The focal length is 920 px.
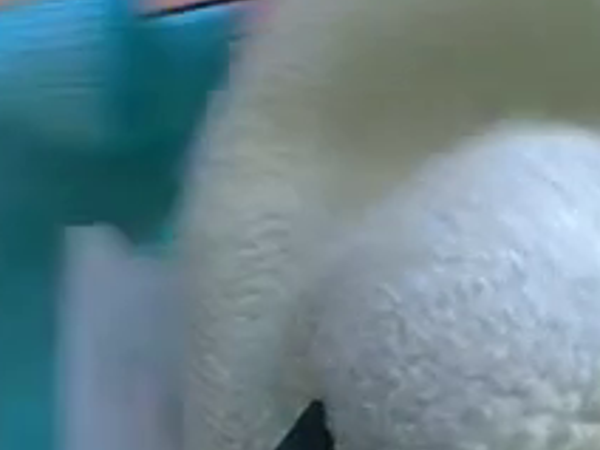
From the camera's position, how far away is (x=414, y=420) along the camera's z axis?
81 mm

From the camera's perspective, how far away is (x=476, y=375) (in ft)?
0.27

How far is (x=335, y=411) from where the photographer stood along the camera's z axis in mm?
89

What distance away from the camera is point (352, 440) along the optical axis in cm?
8.4
